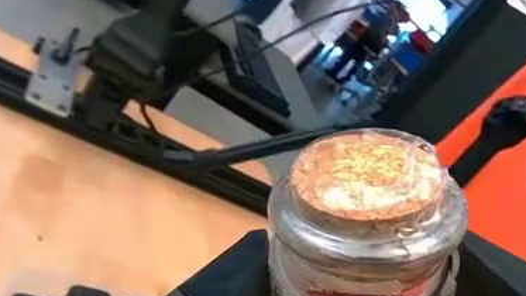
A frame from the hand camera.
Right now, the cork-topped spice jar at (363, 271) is three centimetres from the gripper tips.
